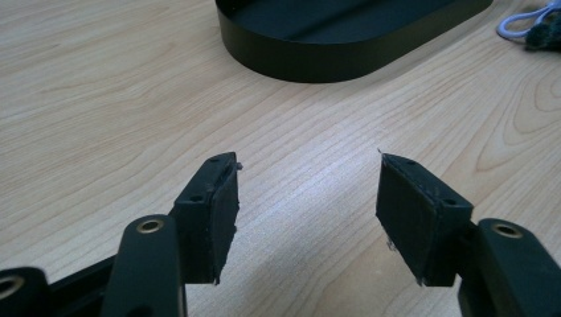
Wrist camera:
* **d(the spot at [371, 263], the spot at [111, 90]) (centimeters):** 19.7
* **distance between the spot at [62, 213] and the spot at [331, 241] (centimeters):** 13.3
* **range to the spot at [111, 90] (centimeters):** 19.9
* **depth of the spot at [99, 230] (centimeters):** 13.7
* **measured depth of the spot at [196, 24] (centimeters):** 25.2
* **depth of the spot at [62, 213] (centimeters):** 14.2
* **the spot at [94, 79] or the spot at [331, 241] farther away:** spot at [94, 79]
